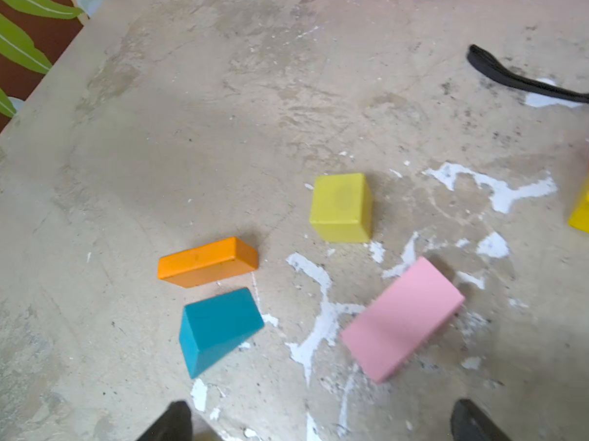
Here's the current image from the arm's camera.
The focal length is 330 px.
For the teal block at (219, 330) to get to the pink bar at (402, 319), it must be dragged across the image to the right.
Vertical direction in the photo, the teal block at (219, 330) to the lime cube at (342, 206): up.
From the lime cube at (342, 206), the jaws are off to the left as seen in the photo.
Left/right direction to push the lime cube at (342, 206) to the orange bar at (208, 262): left.
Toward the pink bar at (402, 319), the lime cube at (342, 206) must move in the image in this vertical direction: down.
